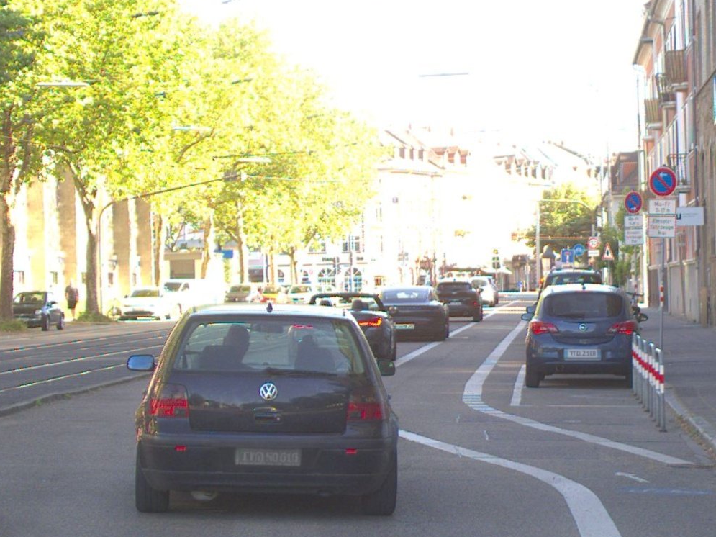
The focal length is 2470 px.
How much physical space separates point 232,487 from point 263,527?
0.55 meters

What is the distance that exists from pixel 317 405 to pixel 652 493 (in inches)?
167

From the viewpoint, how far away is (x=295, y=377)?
15.3 meters

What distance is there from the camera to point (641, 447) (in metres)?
23.6

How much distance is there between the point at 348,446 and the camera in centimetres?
1516

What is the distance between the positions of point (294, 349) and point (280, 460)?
8.40 feet

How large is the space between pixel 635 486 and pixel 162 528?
5118mm

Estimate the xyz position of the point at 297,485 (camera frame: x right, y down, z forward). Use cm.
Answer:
(-37, 132, 1507)

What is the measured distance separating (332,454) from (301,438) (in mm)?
219

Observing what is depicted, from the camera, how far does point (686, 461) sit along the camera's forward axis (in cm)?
2199

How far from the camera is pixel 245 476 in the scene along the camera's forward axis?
15.0 m

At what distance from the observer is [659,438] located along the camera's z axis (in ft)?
81.7

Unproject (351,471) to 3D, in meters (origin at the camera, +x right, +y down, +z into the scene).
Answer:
(-0.04, 1.24, 15.17)

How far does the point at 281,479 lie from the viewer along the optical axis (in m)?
15.1

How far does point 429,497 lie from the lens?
58.8 feet

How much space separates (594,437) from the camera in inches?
983

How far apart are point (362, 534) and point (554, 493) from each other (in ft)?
11.3

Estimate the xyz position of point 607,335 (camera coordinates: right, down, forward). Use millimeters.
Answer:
(3595, 966, 35428)
